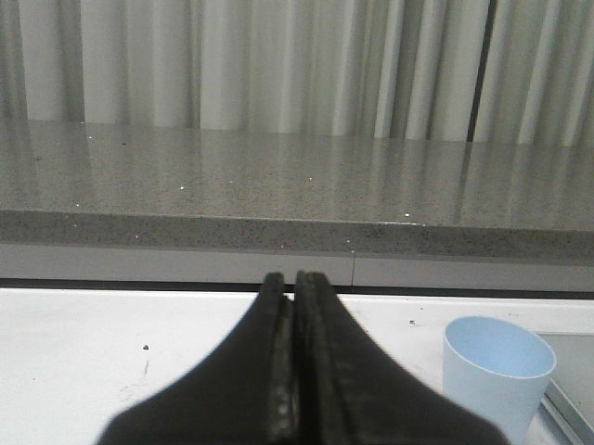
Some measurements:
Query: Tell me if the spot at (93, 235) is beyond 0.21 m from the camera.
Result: yes
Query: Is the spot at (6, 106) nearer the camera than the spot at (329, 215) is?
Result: no
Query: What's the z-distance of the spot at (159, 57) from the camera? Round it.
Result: Roughly 1.02 m.
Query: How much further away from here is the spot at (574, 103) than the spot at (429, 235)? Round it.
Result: I'd say 0.53 m.
